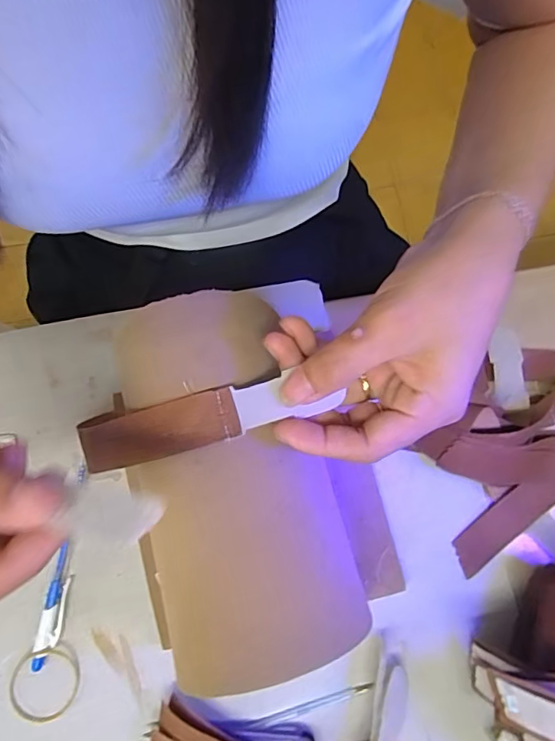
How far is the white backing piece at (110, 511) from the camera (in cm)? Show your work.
Edge pixels: (62, 506), (161, 518)
True size ~ 3.4 cm
Size in pixels = sqrt((161 - 62)**2 + (518 - 506)**2) = 100 px
Focal length ~ 500 px
Distance from the camera = focal length * true size / size in pixels = 500 * 3.4 / 100 = 17.0 cm
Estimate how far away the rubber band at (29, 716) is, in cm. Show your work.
Edge pixels: (48, 648), (48, 722)
True size ~ 4.7 cm
Size in pixels = 722 - 648 = 74 px
Distance from the camera = focal length * true size / size in pixels = 500 * 4.7 / 74 = 31.8 cm
